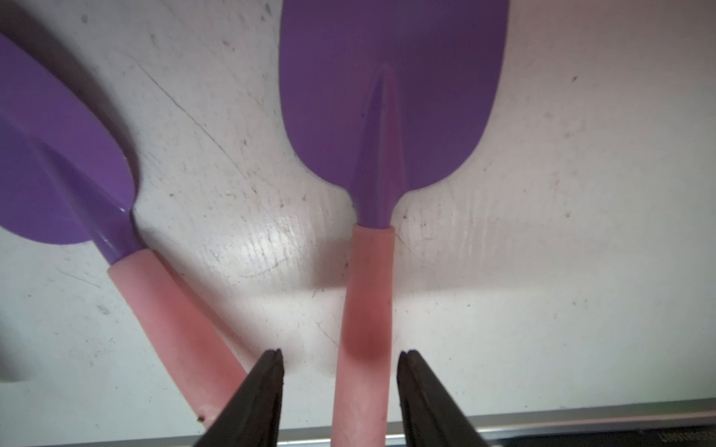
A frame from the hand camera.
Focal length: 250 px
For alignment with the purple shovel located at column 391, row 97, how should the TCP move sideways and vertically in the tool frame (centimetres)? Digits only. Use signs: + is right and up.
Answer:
+1.5, +8.5
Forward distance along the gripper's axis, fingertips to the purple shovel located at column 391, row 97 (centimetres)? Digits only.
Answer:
3.5
